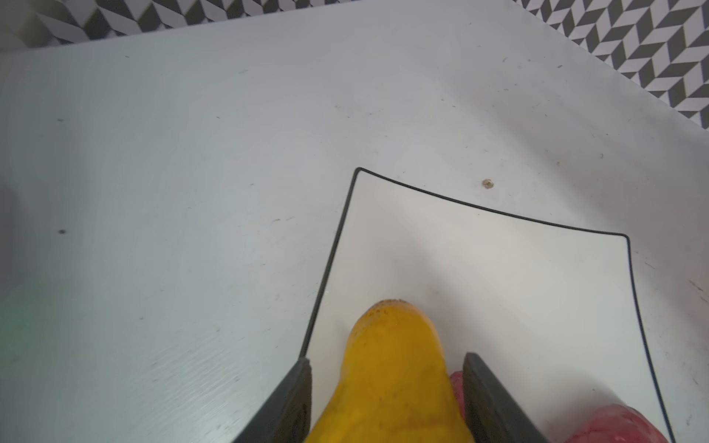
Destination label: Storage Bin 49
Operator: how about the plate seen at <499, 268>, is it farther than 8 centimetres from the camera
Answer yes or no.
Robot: Yes
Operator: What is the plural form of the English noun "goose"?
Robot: Geese
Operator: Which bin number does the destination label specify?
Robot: Bin 49
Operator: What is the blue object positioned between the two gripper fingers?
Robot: The object between the gripper fingers is yellow, not blue.
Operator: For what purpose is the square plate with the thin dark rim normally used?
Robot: Serving food
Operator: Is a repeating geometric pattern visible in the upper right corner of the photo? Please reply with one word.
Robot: Yes
